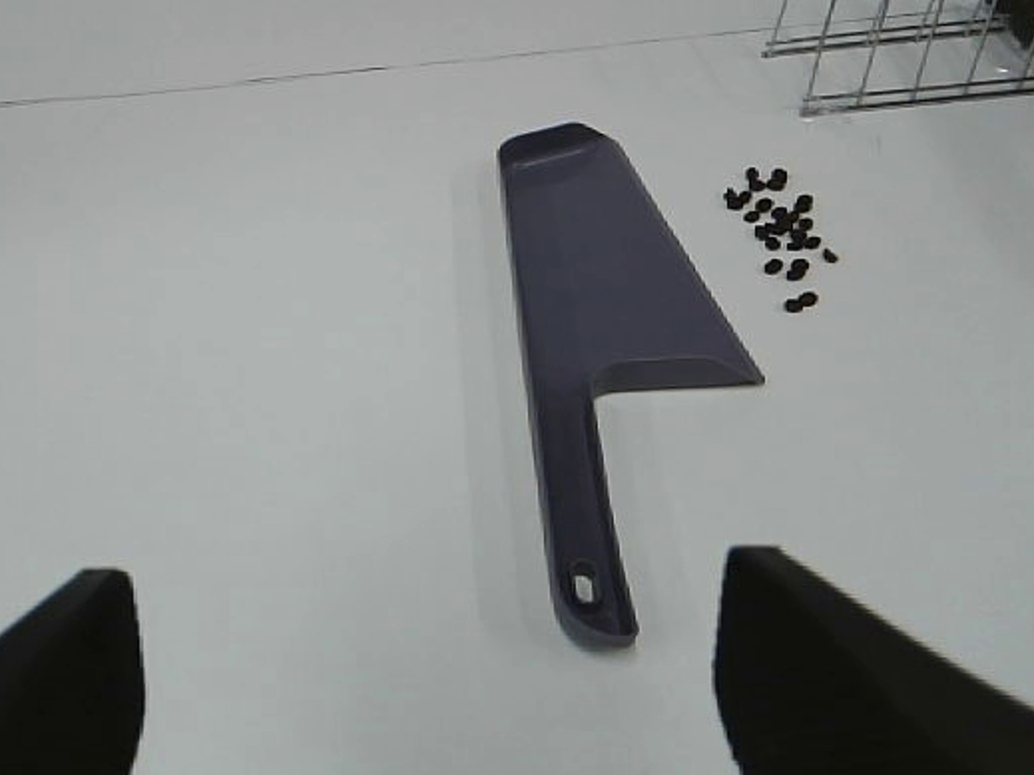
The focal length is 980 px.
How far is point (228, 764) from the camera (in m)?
0.35
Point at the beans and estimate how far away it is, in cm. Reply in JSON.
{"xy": [779, 234], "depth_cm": 51.7}
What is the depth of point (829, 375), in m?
0.46
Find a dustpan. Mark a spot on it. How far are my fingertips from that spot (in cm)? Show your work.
Where the fingertips would meet: at (416, 627), depth ≈ 12.1 cm
Dustpan: at (610, 313), depth ≈ 48.2 cm
Ahead = object depth - fingertip depth = 48.2 - 12.1 = 36.1 cm
Right of the fingertips ≈ 9.5 cm
Down from the fingertips ≈ -5.9 cm
Total distance = sqrt(ahead^2 + right^2 + down^2) = sqrt(36.1^2 + 9.5^2 + (-5.9)^2) = 37.8 cm
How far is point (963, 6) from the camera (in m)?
0.65
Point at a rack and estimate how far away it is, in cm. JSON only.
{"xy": [919, 24], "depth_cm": 64.0}
